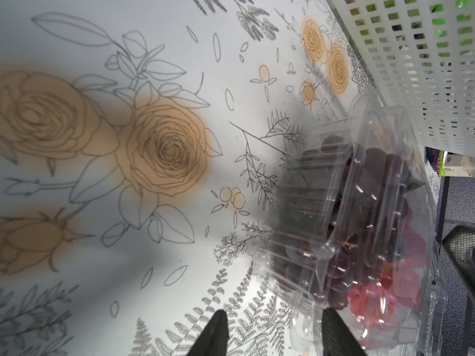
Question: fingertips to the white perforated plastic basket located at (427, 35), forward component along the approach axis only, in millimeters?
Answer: The remaining forward travel before the fingers are even with the white perforated plastic basket located at (427, 35) is 134 millimeters.

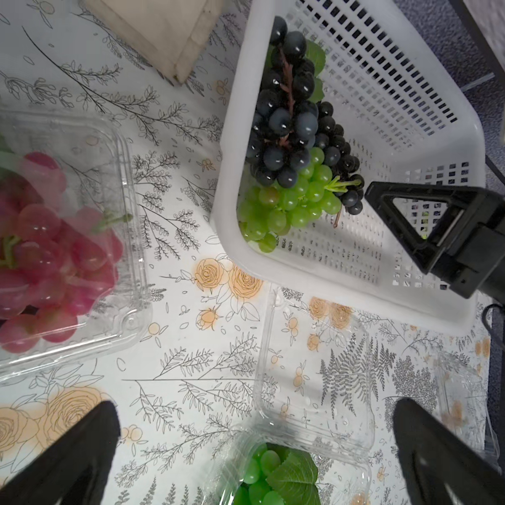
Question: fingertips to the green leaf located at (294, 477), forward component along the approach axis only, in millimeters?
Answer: The remaining forward travel before the fingers are even with the green leaf located at (294, 477) is 76 millimeters.

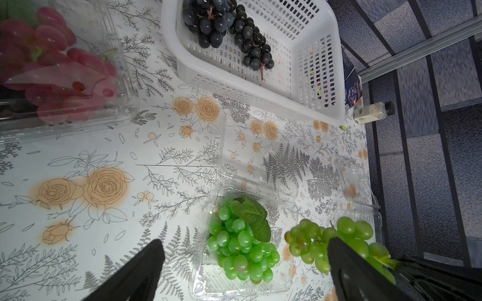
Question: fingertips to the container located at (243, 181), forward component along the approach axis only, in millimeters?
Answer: The remaining forward travel before the fingers are even with the container located at (243, 181) is 191 millimeters.

